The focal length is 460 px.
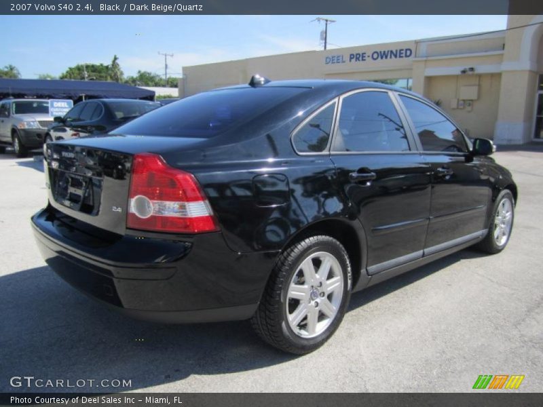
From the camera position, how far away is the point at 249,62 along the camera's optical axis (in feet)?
115

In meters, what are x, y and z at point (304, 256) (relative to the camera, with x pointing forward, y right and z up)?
(2.75, 0.20, -0.32)

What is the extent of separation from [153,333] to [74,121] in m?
8.67

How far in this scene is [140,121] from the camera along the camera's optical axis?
355cm

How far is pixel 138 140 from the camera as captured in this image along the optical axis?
2836mm

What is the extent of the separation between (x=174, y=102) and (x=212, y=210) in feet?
6.23

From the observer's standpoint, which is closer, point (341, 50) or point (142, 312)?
point (142, 312)

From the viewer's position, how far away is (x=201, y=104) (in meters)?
3.51

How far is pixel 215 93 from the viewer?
3.72m

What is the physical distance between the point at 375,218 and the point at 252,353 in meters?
1.23

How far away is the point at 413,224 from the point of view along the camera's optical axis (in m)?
3.59

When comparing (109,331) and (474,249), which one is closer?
(109,331)

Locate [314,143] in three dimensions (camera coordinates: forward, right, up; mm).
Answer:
(2979, 277, 386)

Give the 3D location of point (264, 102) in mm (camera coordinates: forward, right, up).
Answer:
(3078, -47, 674)

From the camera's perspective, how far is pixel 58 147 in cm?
311

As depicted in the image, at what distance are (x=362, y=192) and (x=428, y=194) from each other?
0.89 metres

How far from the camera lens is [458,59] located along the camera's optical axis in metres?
21.7

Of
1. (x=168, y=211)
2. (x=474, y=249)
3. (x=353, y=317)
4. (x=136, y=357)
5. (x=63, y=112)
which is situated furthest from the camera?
(x=63, y=112)

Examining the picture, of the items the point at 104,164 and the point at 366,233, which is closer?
the point at 104,164

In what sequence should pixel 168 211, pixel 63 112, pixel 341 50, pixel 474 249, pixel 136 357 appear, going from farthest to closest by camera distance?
pixel 341 50 → pixel 63 112 → pixel 474 249 → pixel 136 357 → pixel 168 211

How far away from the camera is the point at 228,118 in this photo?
9.70ft

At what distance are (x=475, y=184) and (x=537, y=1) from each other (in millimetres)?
18700

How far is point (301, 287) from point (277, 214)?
0.53 meters
